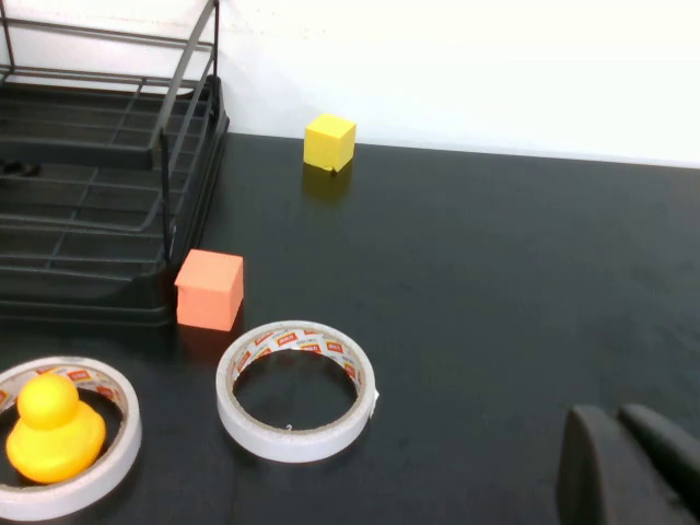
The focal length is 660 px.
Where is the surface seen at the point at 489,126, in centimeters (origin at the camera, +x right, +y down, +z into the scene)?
(14.0, -15.0, 66.3)

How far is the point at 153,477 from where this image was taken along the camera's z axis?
1.169 feet

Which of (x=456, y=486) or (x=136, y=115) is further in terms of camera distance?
(x=136, y=115)

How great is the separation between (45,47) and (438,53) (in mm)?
366

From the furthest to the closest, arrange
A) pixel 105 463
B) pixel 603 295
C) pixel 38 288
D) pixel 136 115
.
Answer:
pixel 136 115 → pixel 603 295 → pixel 38 288 → pixel 105 463

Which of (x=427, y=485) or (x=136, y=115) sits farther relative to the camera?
(x=136, y=115)

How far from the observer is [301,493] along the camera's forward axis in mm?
349

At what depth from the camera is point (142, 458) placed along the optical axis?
0.363 metres

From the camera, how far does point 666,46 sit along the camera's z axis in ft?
2.006

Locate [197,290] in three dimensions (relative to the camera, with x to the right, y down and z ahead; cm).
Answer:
(-9.3, 0.8, 41.1)

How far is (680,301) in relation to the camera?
1.652ft

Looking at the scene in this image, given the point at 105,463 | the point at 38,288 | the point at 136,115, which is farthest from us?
the point at 136,115

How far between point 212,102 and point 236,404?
0.337 meters

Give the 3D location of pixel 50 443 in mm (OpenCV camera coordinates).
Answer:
(-150, 84, 337)

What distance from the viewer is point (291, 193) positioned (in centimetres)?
55.9

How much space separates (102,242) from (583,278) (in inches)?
14.21

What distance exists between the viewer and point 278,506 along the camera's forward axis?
34.3cm

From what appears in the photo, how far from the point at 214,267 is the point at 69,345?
10.3 centimetres

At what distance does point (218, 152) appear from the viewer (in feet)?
1.913

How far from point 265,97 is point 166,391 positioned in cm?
34.4

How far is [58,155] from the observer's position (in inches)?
13.68

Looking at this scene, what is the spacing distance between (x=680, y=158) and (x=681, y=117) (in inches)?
1.87

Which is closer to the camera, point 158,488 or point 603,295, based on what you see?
point 158,488
